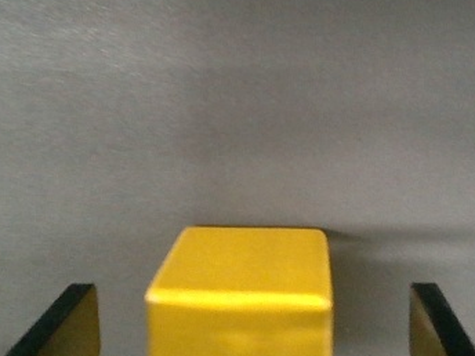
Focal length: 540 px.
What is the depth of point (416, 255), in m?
0.184
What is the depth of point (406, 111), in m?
0.177
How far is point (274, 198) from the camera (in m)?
0.183
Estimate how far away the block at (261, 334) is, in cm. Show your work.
True size ≈ 4.8 cm
Endpoints: (148, 334), (332, 334)
Size in the image = 332 - 148 = 184 px
Distance from the camera = focal length * true size / size in the image = 540 * 4.8 / 184 = 14.1 cm
